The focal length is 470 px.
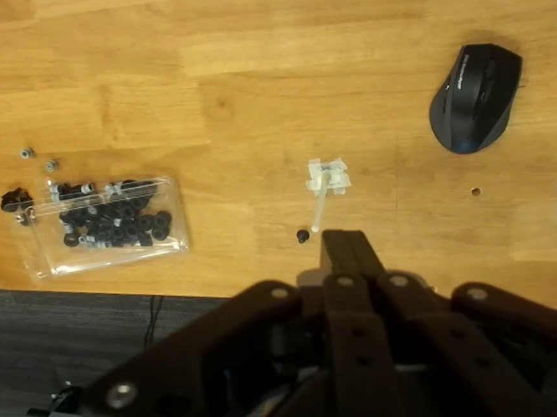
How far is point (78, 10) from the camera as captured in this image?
1.606 ft

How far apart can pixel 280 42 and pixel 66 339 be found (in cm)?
185.9

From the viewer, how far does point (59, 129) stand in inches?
22.18

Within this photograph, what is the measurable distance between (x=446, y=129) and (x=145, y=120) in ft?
1.062

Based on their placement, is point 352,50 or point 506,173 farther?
point 506,173

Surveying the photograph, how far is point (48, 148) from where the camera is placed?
1.904 ft

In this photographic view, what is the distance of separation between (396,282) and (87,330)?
78.31 inches

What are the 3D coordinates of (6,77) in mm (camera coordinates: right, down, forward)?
(-323, -156, 543)

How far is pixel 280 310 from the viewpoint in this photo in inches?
4.48

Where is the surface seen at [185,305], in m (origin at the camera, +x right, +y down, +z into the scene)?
(-0.342, 0.357, 1.718)

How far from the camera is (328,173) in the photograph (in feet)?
1.723

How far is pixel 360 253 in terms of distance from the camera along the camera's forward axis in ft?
0.488

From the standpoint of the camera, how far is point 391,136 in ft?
1.620

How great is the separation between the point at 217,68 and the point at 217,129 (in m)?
0.067

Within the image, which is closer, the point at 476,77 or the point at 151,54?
the point at 476,77

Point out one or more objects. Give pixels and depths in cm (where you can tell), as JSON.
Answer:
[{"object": "clear box", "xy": [181, 223]}, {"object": "small dark peg", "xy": [302, 235], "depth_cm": 56.6}]

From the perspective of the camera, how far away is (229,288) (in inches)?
24.85

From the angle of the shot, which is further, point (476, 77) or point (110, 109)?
point (110, 109)
